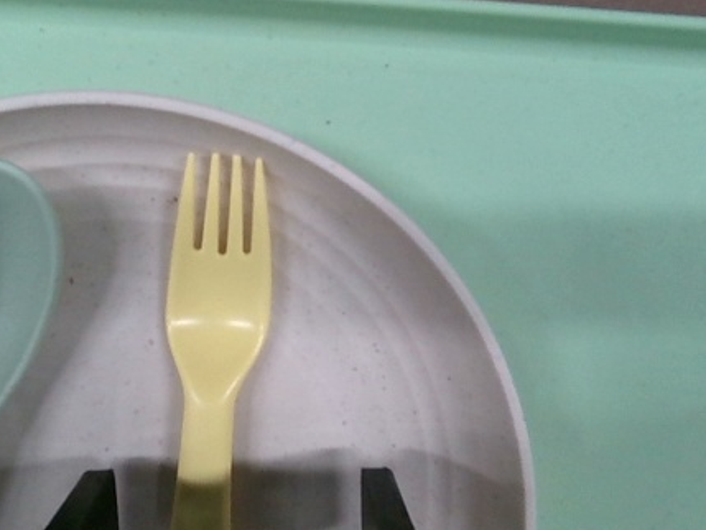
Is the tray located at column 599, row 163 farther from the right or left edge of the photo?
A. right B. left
B. left
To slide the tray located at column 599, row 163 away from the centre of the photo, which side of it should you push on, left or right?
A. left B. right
A. left
